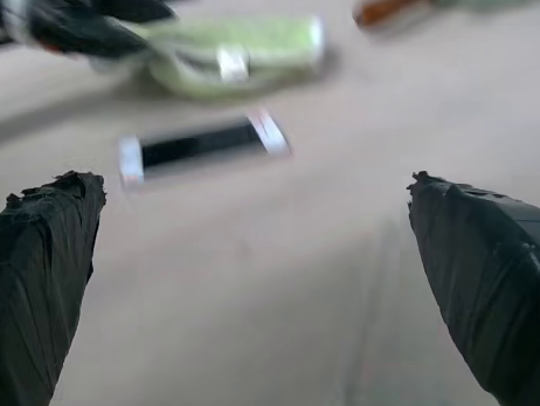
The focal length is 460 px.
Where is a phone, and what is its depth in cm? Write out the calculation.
Pixel: (255, 133)
Edges: (120, 164), (279, 130)
Size in pixels = √((279 − 120)² + (164 − 130)²) = 163 px
Real size ≈ 12.0 cm
Distance = focal length × real size / size in pixels = 460 × 12.0 / 163 = 33.9 cm
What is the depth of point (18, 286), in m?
0.061
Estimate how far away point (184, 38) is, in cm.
42.7
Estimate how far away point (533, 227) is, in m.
0.067
